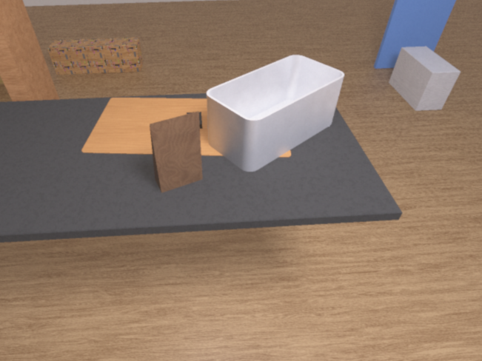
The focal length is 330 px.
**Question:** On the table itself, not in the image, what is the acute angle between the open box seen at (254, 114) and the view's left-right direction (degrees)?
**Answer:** 43 deg.

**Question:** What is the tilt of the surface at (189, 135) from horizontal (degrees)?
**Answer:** 90 deg.

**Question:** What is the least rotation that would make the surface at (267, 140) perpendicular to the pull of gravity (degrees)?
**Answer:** 90 deg.

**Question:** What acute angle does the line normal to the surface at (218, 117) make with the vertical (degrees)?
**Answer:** 90 deg.

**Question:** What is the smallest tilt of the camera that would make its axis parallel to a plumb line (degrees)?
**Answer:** 46 deg.

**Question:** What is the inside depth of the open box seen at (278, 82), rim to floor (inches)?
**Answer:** 5.9 inches.

